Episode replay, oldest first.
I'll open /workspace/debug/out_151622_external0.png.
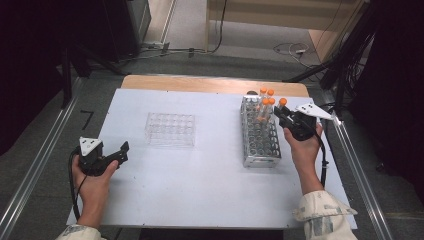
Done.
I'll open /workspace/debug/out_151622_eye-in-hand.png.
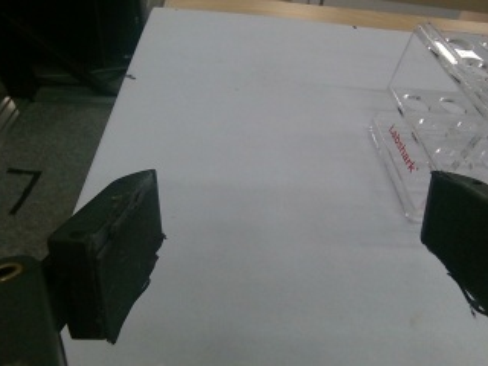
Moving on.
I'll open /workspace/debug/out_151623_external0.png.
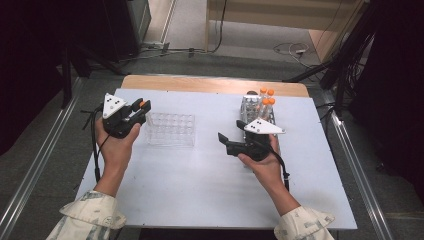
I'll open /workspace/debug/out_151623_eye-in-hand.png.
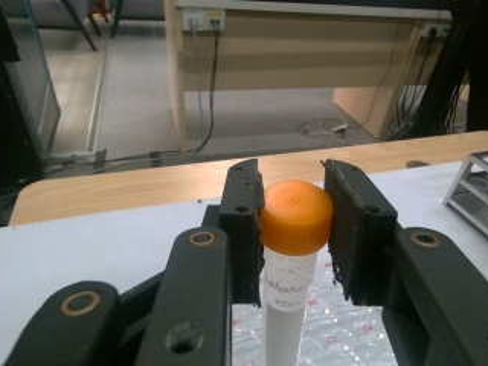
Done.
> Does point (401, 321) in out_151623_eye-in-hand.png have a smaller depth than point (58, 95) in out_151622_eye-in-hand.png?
yes
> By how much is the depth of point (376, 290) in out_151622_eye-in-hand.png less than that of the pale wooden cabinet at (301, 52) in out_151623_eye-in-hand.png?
137.3 cm
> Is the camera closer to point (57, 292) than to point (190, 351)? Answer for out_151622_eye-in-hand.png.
yes
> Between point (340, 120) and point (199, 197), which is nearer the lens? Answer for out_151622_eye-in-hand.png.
point (199, 197)
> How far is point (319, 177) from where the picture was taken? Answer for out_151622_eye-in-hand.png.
roughly 19.2 cm
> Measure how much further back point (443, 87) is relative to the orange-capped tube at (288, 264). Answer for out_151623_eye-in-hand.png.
roughly 125.9 cm
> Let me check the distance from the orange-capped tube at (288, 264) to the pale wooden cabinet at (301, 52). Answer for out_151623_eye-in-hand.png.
roughly 157.6 cm
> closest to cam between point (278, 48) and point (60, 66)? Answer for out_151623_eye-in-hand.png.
point (278, 48)
